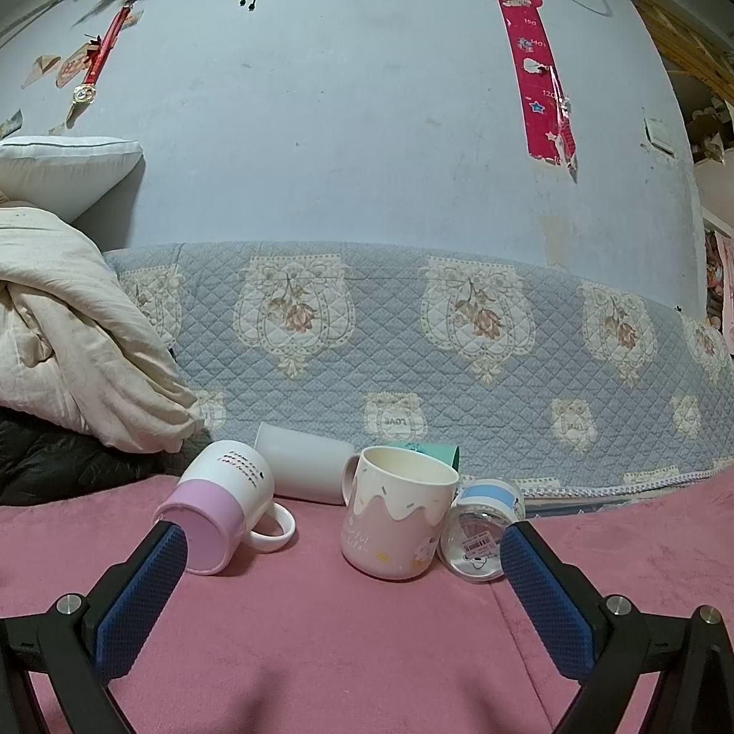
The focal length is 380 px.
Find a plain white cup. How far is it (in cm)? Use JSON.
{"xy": [312, 467], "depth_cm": 39.6}
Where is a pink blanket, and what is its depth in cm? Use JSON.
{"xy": [284, 675], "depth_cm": 17.2}
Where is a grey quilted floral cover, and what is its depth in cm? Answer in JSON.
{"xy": [564, 386], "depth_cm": 52.9}
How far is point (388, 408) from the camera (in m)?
0.534
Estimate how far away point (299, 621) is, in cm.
22.0
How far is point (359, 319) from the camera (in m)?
0.556
